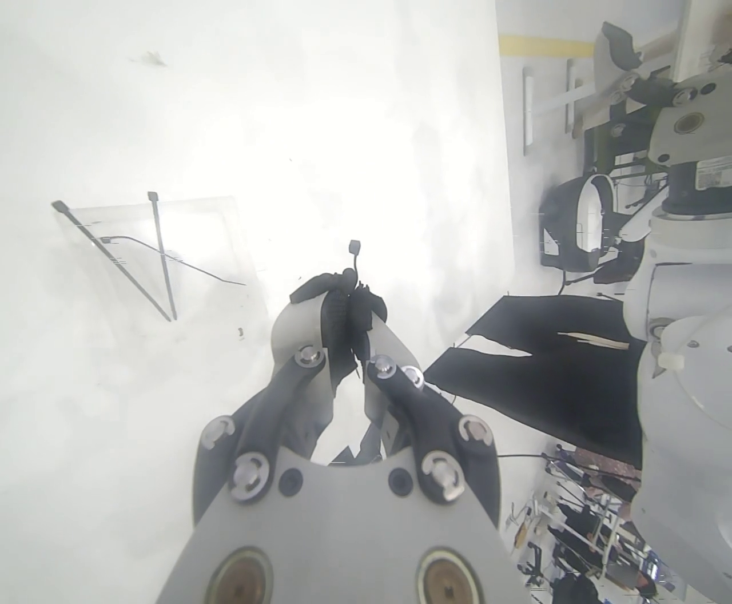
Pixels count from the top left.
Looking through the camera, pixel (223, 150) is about 0.21 m away.
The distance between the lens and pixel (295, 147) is 0.24 m.
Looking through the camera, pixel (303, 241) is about 0.26 m away.
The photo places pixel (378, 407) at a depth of 0.09 m.
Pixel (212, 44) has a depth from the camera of 0.20 m.
